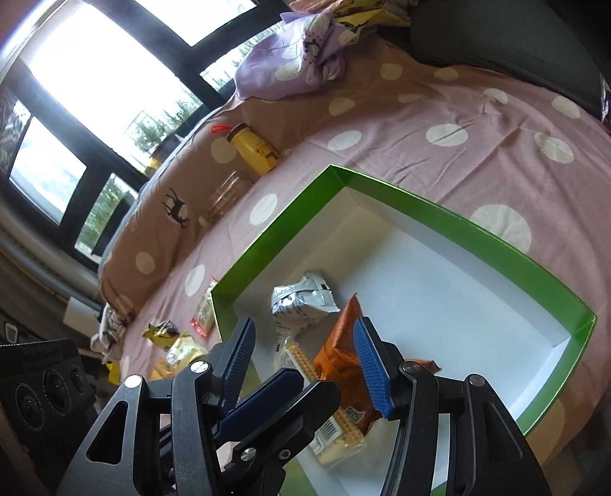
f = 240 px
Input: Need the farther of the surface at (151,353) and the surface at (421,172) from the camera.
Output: surface at (151,353)
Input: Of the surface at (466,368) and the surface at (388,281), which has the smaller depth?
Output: surface at (466,368)
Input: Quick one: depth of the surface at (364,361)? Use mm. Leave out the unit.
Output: 96
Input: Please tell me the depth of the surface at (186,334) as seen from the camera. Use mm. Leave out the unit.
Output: 365
